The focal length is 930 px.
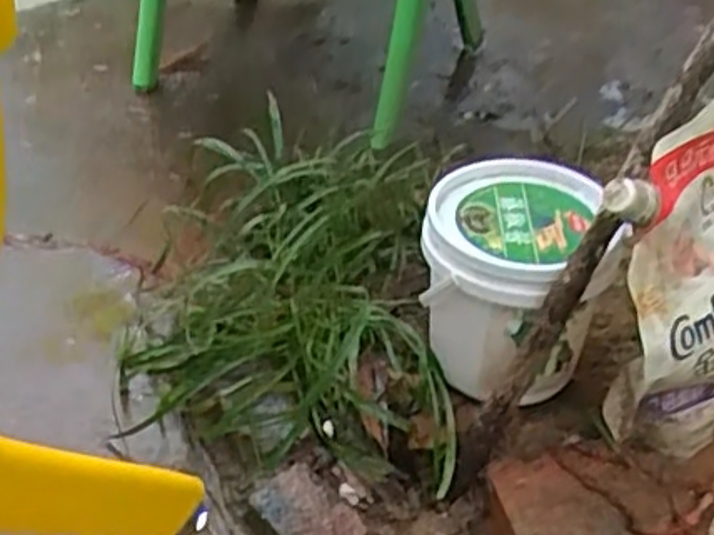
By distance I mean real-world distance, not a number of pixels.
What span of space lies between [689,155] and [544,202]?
0.137 m

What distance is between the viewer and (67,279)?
31.37 inches

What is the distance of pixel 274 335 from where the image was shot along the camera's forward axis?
65.9cm

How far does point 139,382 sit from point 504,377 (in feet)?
0.910

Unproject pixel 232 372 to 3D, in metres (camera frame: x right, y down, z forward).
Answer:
(-0.087, 0.074, 0.653)

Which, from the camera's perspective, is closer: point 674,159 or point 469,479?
point 674,159

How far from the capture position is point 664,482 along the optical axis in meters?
0.592

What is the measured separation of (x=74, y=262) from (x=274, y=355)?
0.820 feet

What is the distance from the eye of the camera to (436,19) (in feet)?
3.832

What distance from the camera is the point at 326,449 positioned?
62.7 cm

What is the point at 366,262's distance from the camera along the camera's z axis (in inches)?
28.05

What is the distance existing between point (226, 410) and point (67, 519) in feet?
0.601

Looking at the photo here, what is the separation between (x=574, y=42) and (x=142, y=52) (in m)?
0.509

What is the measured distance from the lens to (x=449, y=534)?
1.967ft

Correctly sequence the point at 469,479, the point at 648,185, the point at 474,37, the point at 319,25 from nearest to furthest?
1. the point at 648,185
2. the point at 469,479
3. the point at 474,37
4. the point at 319,25

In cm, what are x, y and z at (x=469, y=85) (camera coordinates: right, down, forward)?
(13.1, -21.2, 109.3)

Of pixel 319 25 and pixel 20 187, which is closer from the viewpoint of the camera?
pixel 20 187

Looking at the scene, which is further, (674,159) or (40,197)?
(40,197)

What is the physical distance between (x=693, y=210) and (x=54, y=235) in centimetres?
54.1

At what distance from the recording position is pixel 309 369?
2.100ft

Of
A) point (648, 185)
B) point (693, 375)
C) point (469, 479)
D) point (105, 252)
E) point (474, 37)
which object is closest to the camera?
point (648, 185)

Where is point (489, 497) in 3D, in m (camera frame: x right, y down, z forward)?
(0.087, 0.150, 0.613)

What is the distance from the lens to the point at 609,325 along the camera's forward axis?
690 millimetres
